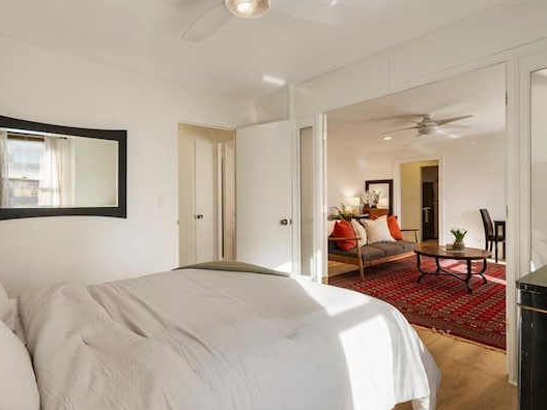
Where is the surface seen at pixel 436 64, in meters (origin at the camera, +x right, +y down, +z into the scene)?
(1.23, -1.06, 2.54)

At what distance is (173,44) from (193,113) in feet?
3.37

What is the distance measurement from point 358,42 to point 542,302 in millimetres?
2248

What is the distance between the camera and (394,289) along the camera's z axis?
13.4 ft

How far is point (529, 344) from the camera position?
133 centimetres

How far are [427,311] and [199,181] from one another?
3378 millimetres

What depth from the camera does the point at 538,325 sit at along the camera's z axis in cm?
131

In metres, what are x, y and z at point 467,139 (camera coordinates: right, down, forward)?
(3.82, -1.29, 6.62)

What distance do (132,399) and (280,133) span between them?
10.4 feet

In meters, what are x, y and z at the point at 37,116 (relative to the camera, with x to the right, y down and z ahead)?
(-1.93, -0.72, 2.62)

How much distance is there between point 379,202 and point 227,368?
7.46 meters

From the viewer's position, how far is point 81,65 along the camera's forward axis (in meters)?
2.86

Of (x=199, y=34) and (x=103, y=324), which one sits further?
(x=199, y=34)

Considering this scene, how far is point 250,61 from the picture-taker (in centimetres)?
303

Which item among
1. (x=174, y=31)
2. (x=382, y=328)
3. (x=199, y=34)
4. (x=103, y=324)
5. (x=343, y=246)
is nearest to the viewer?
(x=103, y=324)

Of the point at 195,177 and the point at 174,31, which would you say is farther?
the point at 195,177

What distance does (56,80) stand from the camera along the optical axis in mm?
2722

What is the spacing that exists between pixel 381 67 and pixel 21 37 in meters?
2.92

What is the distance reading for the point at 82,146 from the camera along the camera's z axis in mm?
2850

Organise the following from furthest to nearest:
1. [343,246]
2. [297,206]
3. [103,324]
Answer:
[343,246] → [297,206] → [103,324]

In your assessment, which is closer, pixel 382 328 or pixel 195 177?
pixel 382 328

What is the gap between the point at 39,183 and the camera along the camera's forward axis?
2.60 metres

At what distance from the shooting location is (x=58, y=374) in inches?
36.3
